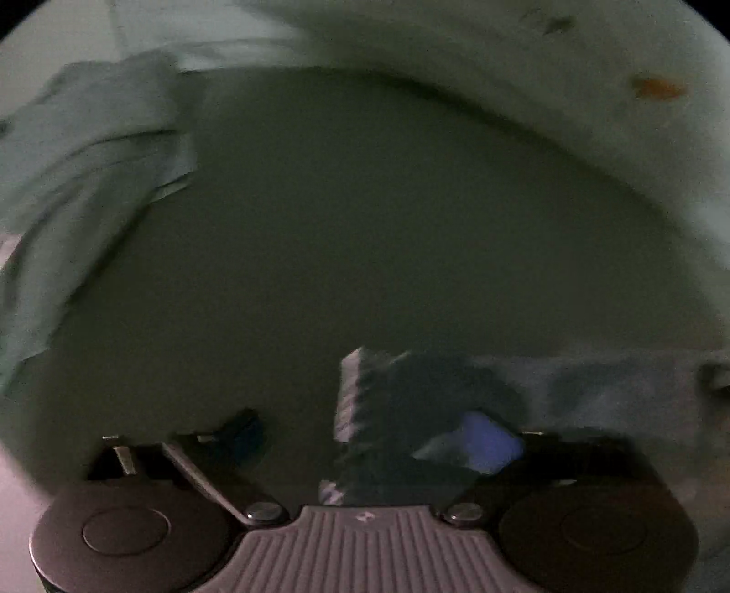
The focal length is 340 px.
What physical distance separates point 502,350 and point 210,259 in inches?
7.33

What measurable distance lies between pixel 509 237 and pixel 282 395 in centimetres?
20.1

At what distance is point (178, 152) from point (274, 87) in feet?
0.519

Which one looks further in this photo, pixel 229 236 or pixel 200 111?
pixel 200 111

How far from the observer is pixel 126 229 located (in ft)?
0.618

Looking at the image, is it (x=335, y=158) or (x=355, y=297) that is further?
(x=335, y=158)

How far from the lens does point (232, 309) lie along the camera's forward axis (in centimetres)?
17.7

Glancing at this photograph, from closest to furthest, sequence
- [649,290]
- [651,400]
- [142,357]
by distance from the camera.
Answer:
[142,357]
[651,400]
[649,290]

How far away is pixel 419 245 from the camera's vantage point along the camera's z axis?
0.225m

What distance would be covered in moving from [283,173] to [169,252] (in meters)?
0.103

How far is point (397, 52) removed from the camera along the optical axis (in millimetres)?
315

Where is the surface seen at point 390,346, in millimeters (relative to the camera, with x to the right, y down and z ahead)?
(12, 18, 184)

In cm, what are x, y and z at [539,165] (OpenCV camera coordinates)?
(18.7, -16.2, 31.2)

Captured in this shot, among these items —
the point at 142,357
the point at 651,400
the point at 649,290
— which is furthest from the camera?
the point at 649,290

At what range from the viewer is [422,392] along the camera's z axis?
174 millimetres

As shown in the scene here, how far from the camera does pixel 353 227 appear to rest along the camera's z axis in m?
0.222

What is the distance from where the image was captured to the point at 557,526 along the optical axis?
0.048 m

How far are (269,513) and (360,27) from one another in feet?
1.452

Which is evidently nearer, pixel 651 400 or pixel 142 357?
pixel 142 357

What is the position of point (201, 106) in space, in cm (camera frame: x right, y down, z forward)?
(-17.2, -21.4, 27.2)

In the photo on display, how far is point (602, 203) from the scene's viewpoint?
30.9cm

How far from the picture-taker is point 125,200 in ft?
0.589

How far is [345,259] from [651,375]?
0.269m
